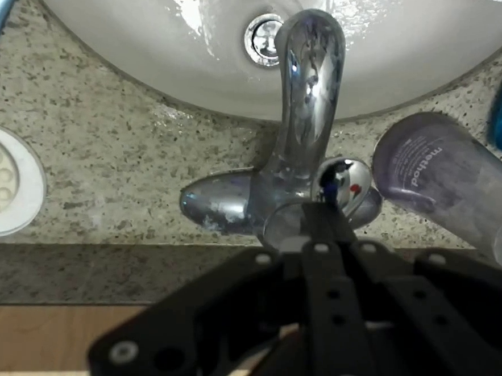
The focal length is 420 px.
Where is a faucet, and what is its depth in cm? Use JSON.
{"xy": [231, 201], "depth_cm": 30.8}
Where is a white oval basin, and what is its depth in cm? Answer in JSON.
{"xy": [162, 25], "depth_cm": 29.3}
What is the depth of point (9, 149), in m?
0.302
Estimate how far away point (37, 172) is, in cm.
30.8
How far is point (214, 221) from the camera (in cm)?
31.8
